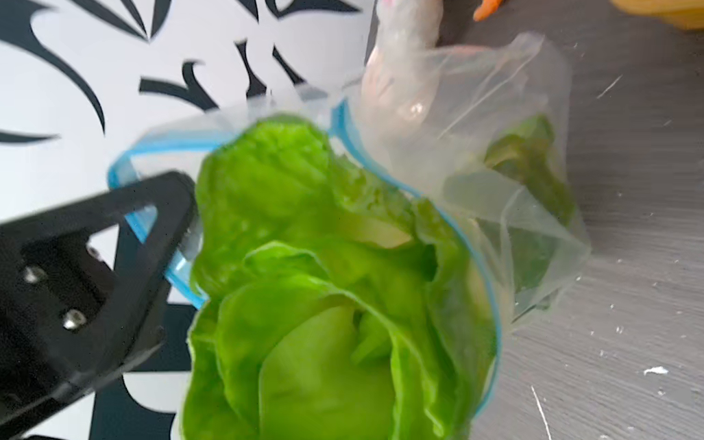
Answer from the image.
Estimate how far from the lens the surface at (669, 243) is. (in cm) 30.5cm
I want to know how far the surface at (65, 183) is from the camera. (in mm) 633mm
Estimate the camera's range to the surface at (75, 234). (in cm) 19.8cm
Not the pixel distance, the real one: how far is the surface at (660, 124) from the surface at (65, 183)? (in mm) 662mm
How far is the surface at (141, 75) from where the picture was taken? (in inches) 26.3in
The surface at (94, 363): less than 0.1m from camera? no
